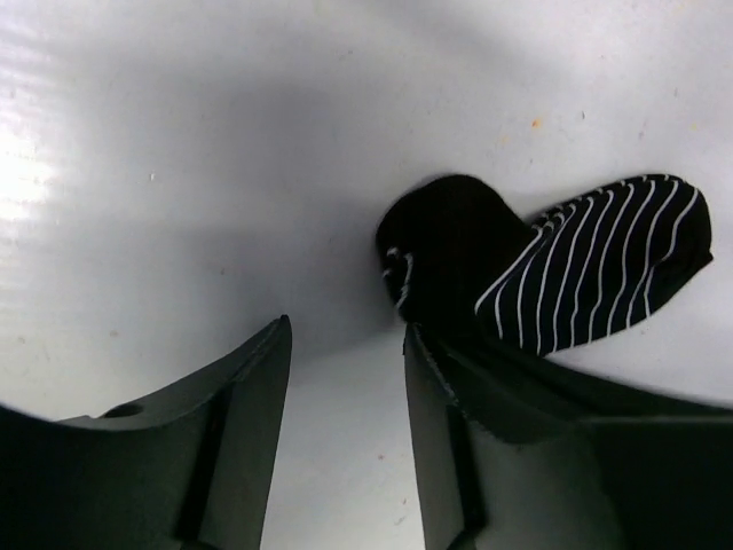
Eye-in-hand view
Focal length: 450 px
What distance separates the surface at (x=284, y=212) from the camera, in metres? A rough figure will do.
About 0.14 metres.
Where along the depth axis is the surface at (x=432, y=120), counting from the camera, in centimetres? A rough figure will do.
About 14 centimetres.
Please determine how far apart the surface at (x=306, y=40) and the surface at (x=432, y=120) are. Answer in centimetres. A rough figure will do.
About 5 centimetres.
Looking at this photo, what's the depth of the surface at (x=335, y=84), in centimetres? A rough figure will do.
About 13 centimetres.
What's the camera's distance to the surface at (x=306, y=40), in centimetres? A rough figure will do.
About 12 centimetres.
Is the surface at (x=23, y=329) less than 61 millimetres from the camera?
No.
